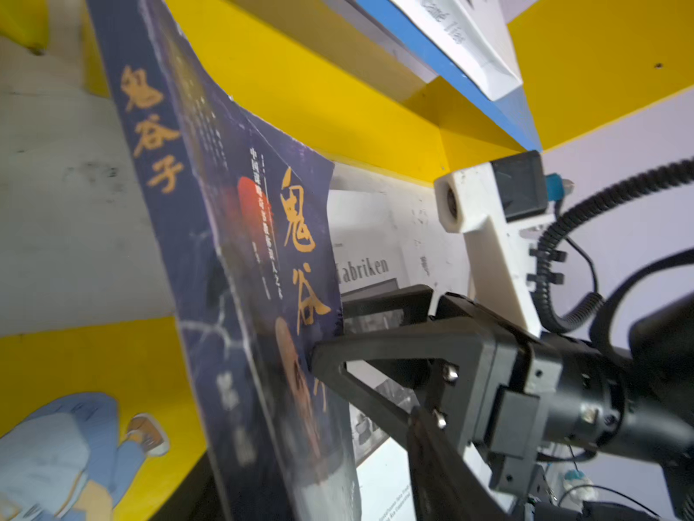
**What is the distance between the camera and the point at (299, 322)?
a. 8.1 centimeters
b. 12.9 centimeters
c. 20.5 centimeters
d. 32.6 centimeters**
b

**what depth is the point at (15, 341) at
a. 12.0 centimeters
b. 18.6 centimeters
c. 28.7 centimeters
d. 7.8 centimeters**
a

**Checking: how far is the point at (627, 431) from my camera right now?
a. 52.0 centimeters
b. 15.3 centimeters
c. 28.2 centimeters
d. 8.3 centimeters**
b

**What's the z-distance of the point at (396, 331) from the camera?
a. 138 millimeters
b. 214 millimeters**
a

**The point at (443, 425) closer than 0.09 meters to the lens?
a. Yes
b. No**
b

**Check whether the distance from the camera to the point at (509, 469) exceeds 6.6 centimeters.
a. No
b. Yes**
b

